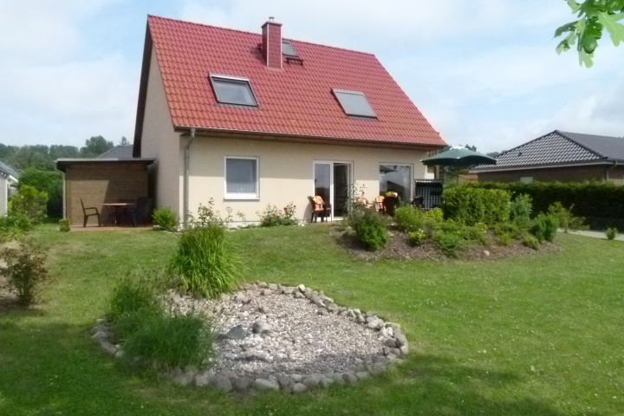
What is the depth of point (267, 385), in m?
5.543
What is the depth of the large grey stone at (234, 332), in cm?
720.5
